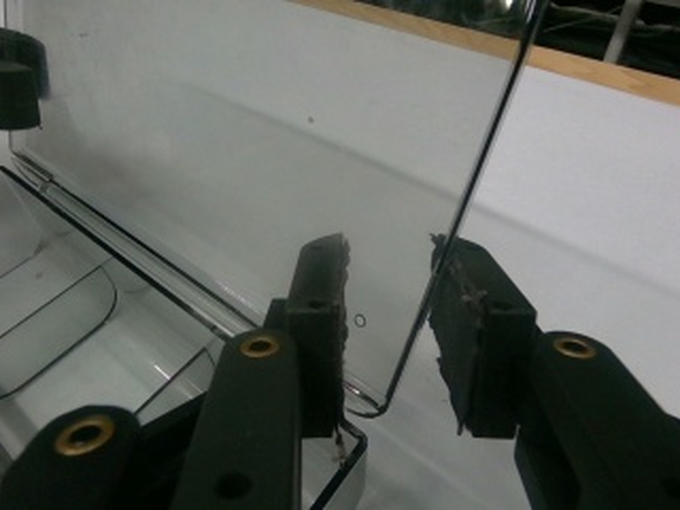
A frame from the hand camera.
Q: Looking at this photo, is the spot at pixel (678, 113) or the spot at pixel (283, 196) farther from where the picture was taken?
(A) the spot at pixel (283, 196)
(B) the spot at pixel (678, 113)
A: B
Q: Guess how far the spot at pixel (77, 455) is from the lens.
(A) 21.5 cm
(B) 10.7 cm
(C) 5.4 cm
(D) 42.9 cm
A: C
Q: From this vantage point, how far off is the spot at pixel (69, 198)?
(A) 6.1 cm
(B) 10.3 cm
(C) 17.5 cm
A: C
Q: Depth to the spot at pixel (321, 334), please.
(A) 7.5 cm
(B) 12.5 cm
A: A
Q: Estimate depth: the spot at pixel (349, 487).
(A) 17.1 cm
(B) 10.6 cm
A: B
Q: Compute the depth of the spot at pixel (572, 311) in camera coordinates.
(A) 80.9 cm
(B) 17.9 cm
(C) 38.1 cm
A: B
